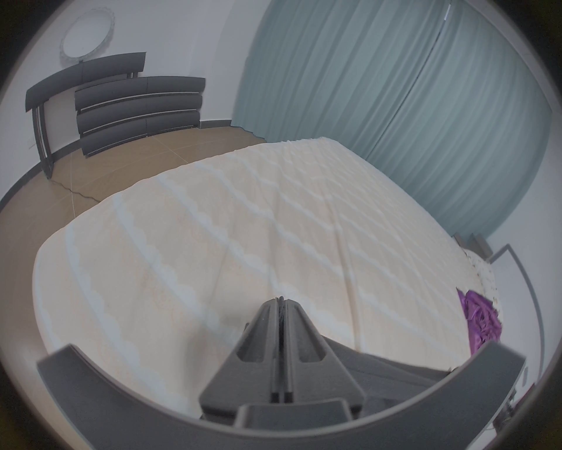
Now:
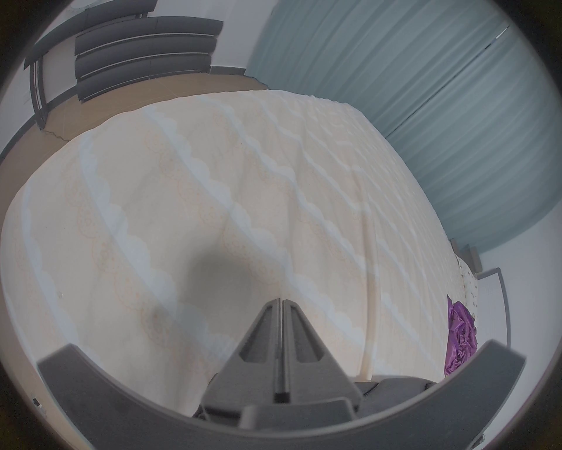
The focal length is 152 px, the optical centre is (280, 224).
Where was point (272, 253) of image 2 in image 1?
[260, 269]
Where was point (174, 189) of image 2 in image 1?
[190, 234]
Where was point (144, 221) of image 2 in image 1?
[173, 255]
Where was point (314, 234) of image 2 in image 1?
[292, 254]
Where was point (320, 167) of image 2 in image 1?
[295, 203]
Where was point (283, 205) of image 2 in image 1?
[266, 236]
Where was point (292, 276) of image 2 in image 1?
[276, 284]
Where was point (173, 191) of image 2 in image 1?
[189, 235]
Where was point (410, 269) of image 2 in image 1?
[397, 270]
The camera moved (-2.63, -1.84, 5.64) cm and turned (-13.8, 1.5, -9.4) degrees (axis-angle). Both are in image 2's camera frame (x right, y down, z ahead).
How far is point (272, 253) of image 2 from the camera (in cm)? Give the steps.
Match in image 1: (260, 269)
Lens distortion: small
Corrected for the turn = (260, 269) rotated by (13.8, -1.5, 9.4) degrees = (253, 227)
Parallax in y = 227 − 253 = -26 px
Pixels from centre = 227 − 224 = 3 px
Depth = (focal length × move down − pixels from centre × move ahead) / parallax = (152 × (-1.84) − 3 × 5.64) / (-26) = (-279.68 − 16.92) / (-26) = -296.6 / (-26) = 11.4 cm
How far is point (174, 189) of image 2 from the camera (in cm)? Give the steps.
Match in image 1: (190, 234)
Lens distortion: too large to triangulate
Depth ≈ 10.3 cm
